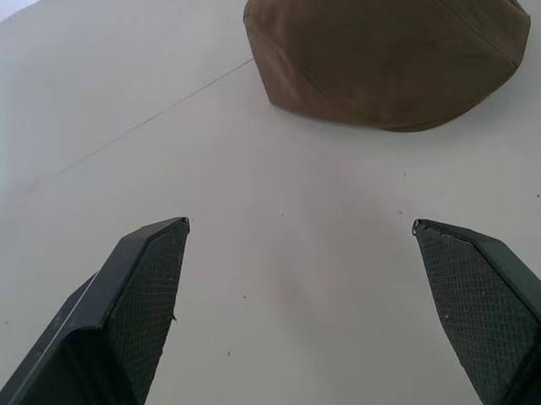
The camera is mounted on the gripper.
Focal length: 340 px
> Need to know if the surface at (478, 16) is further from the camera than the surface at (481, 355). Return a boolean.
True
> Estimate the distance from the camera to the cap at pixel (388, 56).
The cap at pixel (388, 56) sits about 235 millimeters away.
> Which is farther from the spot the photo was taken from, the surface at (342, 63) or the surface at (472, 276)?
I think the surface at (342, 63).
> Work out how far the surface at (15, 377) is from the camera's viewpoint.
Maybe 52 millimeters.
> Give the depth of the surface at (495, 42) relative to the camera.
It's 229 millimeters away.
> distance the surface at (472, 276) and the cap at pixel (388, 56)
I get 205 millimeters.
> The surface at (292, 41) is how far from the camera?
256 millimeters or so.
